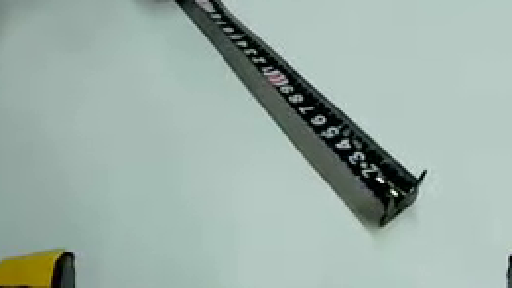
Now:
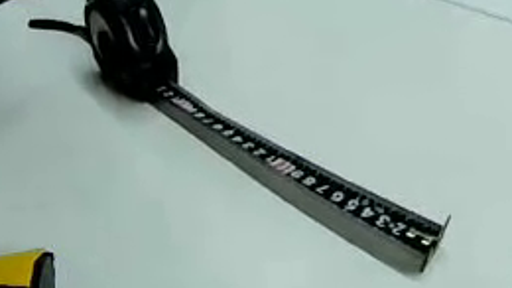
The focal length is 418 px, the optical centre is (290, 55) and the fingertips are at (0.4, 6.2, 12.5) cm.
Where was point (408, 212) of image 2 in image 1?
[386, 154]
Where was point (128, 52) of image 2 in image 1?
out of view
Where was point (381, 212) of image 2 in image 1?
[358, 147]
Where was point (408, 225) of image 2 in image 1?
[381, 169]
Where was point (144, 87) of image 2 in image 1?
out of view
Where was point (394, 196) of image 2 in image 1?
[377, 135]
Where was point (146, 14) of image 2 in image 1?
out of view
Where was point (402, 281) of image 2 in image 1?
[361, 230]
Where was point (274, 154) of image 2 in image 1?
[272, 65]
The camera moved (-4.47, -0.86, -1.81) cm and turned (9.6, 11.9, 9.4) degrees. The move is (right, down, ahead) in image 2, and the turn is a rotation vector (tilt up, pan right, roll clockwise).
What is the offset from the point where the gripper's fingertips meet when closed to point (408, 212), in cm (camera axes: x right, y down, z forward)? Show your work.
Match in image 1: (386, 154)
Lens distortion: too large to triangulate
Depth ≈ 20.1 cm
Right of the camera ≈ 6.2 cm
Down from the camera ≈ 8.2 cm
Offset = (right, down, depth) − fingertips = (6.2, 8.2, 20.1) − (0.4, 6.2, 12.5) = (5.8, 2.0, 7.6) cm
Is that point where the fingertips would close? no
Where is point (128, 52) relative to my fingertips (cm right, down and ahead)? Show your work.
Match in image 1: out of view, so can't triangulate
Depth ≈ 29.9 cm
Right of the camera ≈ -12.2 cm
Down from the camera ≈ -0.2 cm
Offset = (right, down, depth) − fingertips = (-12.2, -0.2, 29.9) − (0.4, 6.2, 12.5) = (-12.6, -6.4, 17.4) cm
Is that point where the fingertips would close? no
